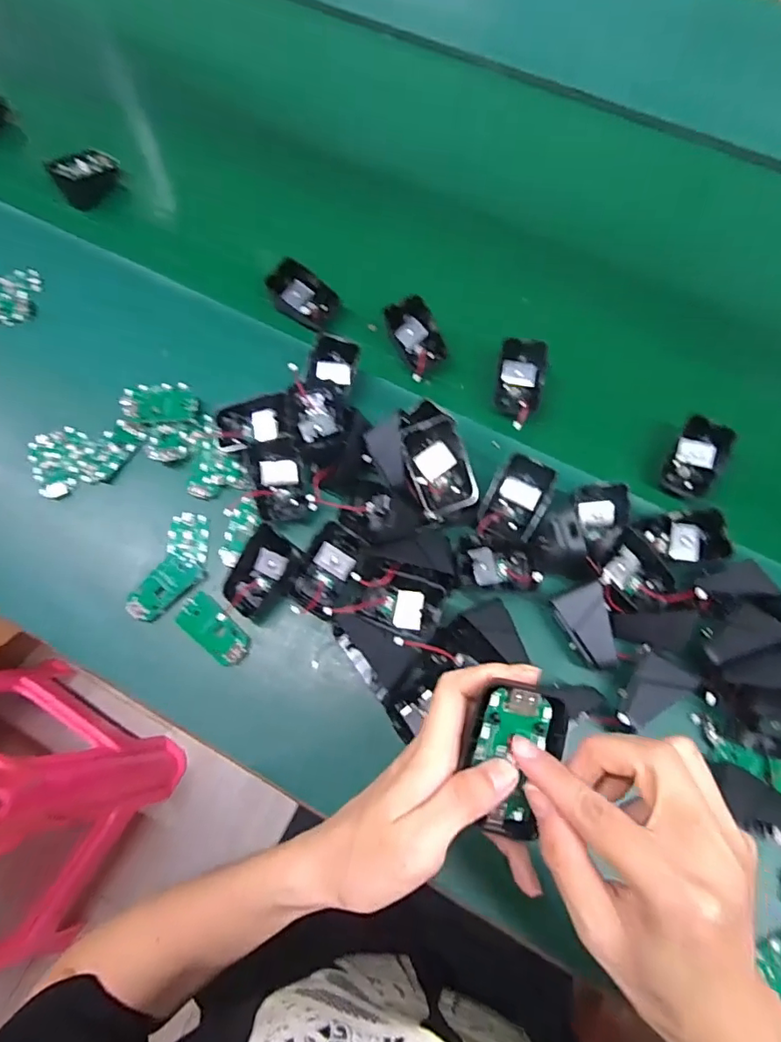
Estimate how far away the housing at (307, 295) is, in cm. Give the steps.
Edge pixels: (270, 272), (333, 321)
True span ≈ 8.0 cm
Span in pixels = √((333 − 270)² + (321 − 272)²) = 80 px
Focal length ≈ 520 px
Depth = focal length × true span ÷ span in pixels = 520 × 8.0 ÷ 80 = 52.0 cm
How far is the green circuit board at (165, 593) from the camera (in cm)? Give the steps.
Edge pixels: (197, 562), (140, 621)
True span ≈ 6.6 cm
Span in pixels = √((197 − 140)² + (621 − 562)²) = 82 px
Depth = focal length × true span ÷ span in pixels = 520 × 6.6 ÷ 82 = 41.9 cm
